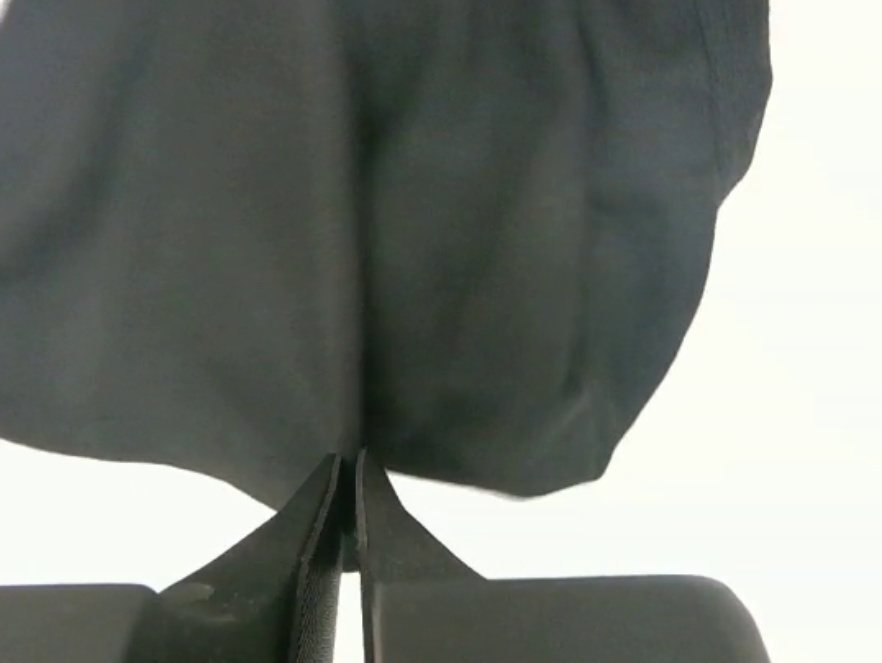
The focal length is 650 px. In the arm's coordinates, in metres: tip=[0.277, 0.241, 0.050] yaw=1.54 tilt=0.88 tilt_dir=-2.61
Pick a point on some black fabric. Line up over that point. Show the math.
Black fabric: pixel (235, 233)
Going straight down, the gripper lands at: (415, 439)
Offset right in the picture ≈ -0.061 m
Offset up in the picture ≈ 0.058 m
Picture right, in the arm's axes = (cos(yaw), sin(yaw)) = (cos(1.54), sin(1.54)) = (0.031, 1.000)
Picture up, in the arm's axes = (-sin(yaw), cos(yaw)) = (-1.000, 0.031)
Move = offset right × picture right + offset up × picture up = -0.061 × (0.031, 1.000) + 0.058 × (-1.000, 0.031) = (-0.060, -0.059) m
Goal = tip + move = (0.277, 0.241) + (-0.060, -0.059) = (0.217, 0.182) m
Length of the move = √((-0.060)² + (-0.059)²) = 0.084 m
Lined up to begin with (within 0.02 m)? 0.084 ≥ 0.02, so no
